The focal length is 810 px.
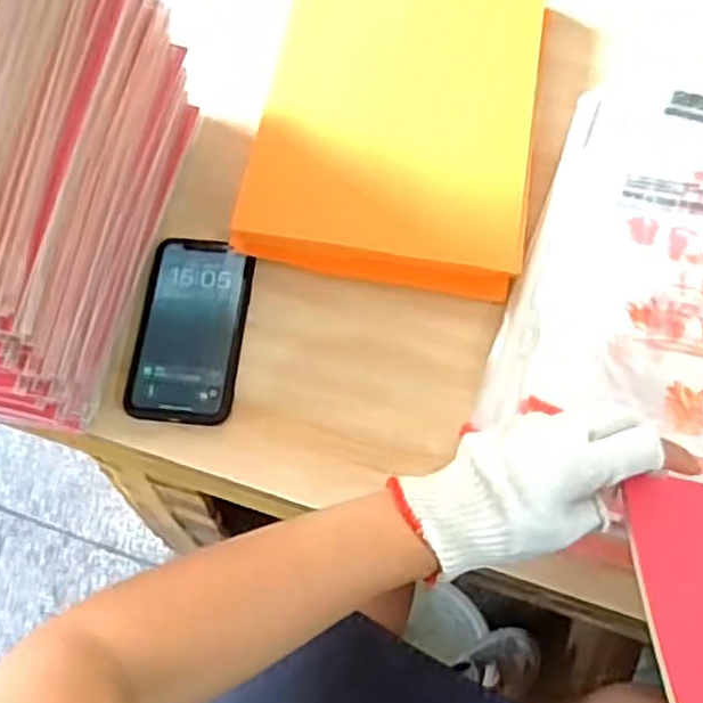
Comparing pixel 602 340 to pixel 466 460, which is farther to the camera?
pixel 602 340

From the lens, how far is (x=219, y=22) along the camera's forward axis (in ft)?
2.51

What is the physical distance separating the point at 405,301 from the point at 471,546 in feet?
0.83

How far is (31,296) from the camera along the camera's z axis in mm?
420

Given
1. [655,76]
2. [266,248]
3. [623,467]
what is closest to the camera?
[623,467]

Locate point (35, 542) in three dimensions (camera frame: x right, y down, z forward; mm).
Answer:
(-536, 323, 1326)

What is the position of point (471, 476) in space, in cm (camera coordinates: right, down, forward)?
(6.5, 6.9, 44.0)

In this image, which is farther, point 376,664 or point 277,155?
point 277,155

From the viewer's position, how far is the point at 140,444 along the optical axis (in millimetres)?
555

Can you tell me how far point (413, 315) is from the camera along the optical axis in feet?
2.05

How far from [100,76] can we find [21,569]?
104.7cm

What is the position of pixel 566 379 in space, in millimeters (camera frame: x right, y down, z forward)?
(149, 21, 571)

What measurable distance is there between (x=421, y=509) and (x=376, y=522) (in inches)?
1.03

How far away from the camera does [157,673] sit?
0.36m

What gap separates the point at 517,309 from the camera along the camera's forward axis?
23.88 inches

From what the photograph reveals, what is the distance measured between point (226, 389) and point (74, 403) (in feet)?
0.35

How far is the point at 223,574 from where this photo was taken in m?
0.39

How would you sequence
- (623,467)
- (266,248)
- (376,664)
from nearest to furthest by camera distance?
(623,467) → (376,664) → (266,248)

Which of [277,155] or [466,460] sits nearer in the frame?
[466,460]

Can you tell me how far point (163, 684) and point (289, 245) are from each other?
0.37 meters

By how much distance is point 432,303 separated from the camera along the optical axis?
629mm

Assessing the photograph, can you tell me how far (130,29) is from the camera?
0.53 m

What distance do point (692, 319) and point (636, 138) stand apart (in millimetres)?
169
